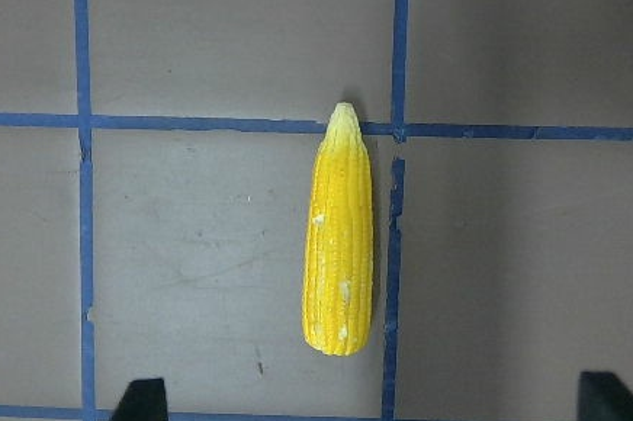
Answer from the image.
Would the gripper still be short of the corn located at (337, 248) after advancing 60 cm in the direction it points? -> No
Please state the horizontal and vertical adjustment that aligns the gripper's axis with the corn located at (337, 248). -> 0.1 cm to the right, then 4.6 cm down
